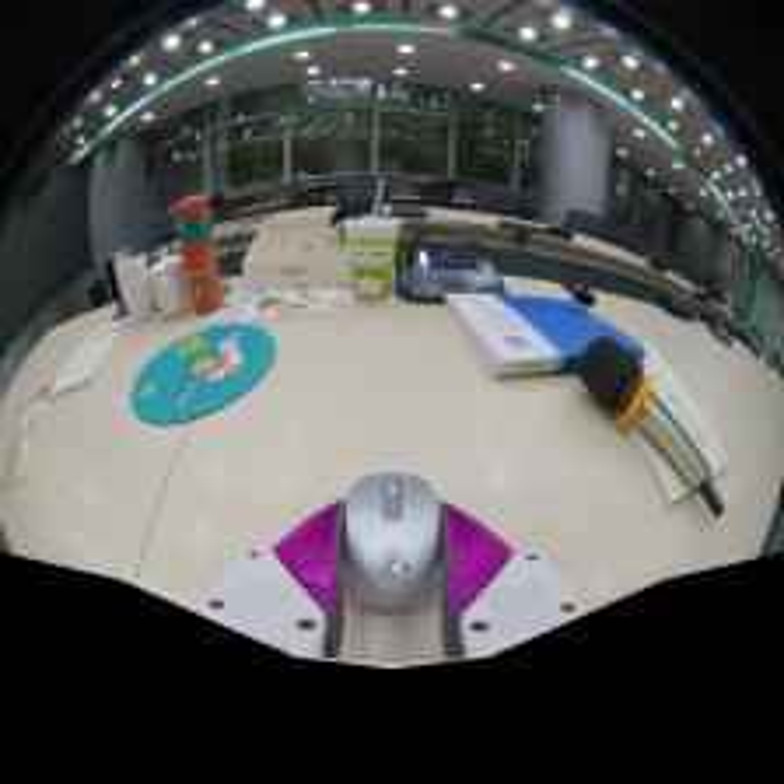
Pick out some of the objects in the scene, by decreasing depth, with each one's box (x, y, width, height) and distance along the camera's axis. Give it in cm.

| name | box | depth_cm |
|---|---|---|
| beige box | [245, 214, 105, 76] | 55.2 |
| black conference phone | [396, 242, 112, 59] | 51.3 |
| colorful sticker sheet | [214, 287, 122, 35] | 49.5 |
| white mug | [147, 256, 42, 62] | 40.9 |
| green and white cup | [343, 217, 59, 84] | 40.8 |
| red bottle | [175, 196, 49, 119] | 37.5 |
| blue and white book | [444, 294, 200, 80] | 37.4 |
| teal round mouse pad | [133, 326, 143, 98] | 33.6 |

